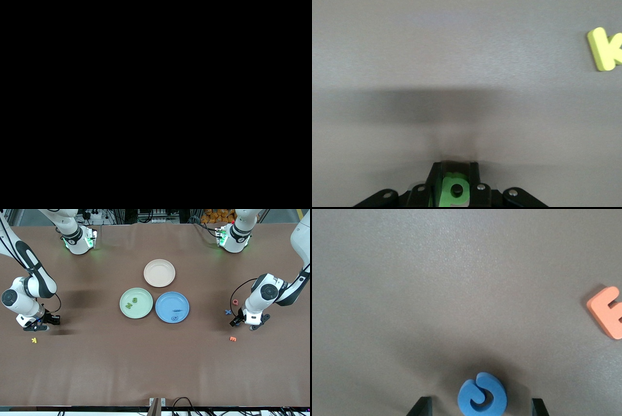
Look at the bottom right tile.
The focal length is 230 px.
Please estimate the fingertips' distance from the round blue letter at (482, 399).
About 2.0cm straight-line.

